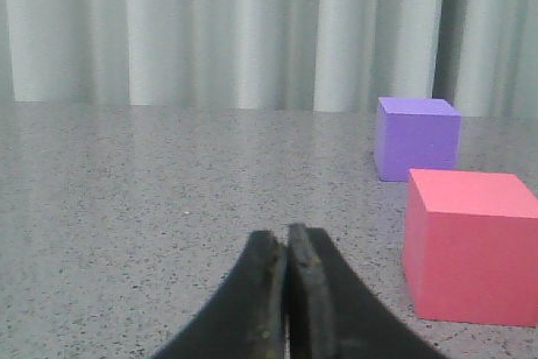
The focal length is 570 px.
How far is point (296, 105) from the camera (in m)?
0.742
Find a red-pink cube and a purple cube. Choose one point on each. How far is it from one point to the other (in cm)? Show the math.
Red-pink cube: at (476, 241), depth ≈ 28.1 cm
Purple cube: at (417, 133), depth ≈ 47.1 cm
Gap across the image ≈ 5.6 cm
Depth gap = 47.1 - 28.1 = 19.0 cm
Distance = √(gap across the image² + depth gap²) = √(5.6² + 19.0²) = 19.8 cm
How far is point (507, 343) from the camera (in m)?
0.279
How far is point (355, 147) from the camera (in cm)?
57.5
